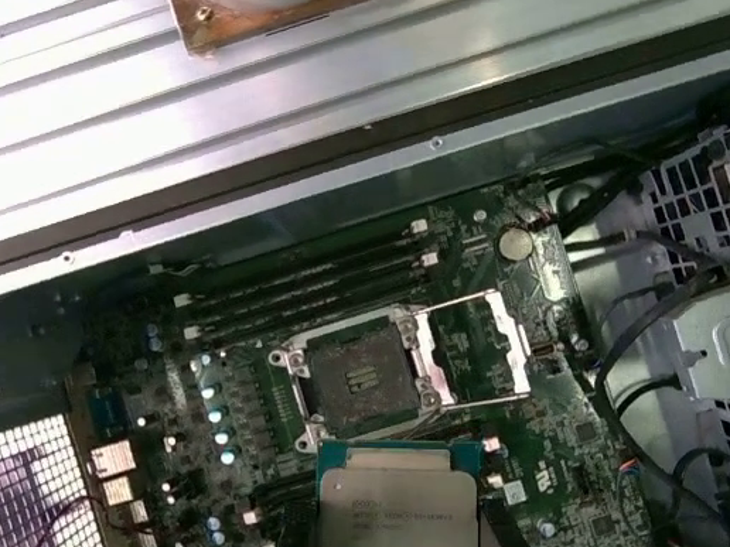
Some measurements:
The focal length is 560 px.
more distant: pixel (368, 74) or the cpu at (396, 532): pixel (368, 74)
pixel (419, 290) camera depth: 34.6 cm
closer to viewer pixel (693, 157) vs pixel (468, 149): pixel (468, 149)
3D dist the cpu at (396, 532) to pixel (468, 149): 13.2 cm
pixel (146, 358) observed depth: 34.5 cm
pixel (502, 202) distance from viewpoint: 35.0 cm
